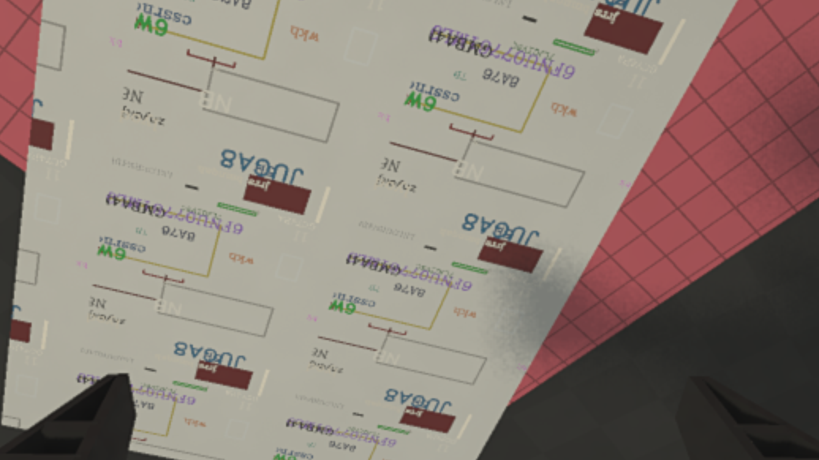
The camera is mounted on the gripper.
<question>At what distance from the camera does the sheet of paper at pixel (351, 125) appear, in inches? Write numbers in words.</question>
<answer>Ten inches</answer>
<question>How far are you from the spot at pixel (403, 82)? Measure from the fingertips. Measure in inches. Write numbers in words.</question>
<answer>Six inches</answer>
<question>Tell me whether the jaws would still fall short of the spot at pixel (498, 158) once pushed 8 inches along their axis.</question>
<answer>No</answer>
